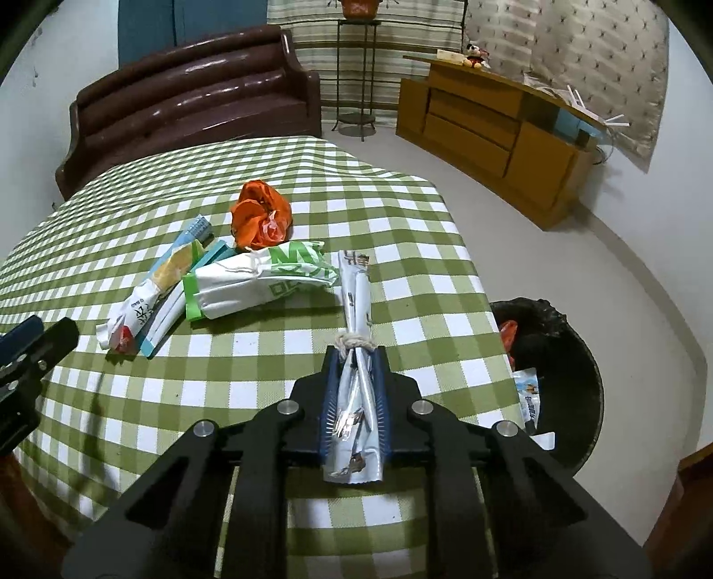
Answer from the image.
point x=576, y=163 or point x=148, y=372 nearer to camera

Point x=148, y=372.

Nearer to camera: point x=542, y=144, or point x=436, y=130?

Point x=542, y=144.

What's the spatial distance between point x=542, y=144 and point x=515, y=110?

19.8 centimeters.

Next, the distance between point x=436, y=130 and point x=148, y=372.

177.3 centimeters.

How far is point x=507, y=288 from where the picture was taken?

88.3 centimeters.

